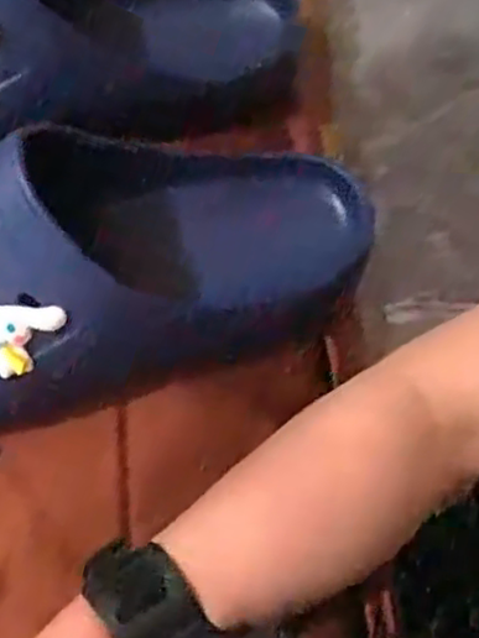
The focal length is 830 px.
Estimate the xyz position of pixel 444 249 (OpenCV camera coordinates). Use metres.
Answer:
(0.276, -0.094, 1.123)

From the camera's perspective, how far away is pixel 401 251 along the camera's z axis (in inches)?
43.75

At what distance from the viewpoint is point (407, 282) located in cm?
112.5

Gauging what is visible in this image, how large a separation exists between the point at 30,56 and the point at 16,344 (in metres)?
0.159

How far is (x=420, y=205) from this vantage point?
1111 mm

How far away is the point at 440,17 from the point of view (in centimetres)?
115.8

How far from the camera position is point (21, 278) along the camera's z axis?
1.199ft

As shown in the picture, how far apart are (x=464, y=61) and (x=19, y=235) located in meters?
0.959

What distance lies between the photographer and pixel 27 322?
369mm

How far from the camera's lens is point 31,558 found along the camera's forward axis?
384 millimetres

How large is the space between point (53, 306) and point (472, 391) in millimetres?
183

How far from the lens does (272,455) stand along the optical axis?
363mm

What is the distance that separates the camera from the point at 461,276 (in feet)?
3.681

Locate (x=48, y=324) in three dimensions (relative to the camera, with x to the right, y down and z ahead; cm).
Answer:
(-8.6, 0.3, 36.9)

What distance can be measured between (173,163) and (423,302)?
72.4 centimetres

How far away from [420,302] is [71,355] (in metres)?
0.768

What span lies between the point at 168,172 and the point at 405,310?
2.348 feet

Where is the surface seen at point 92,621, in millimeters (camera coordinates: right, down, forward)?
(-59, 120, 325)
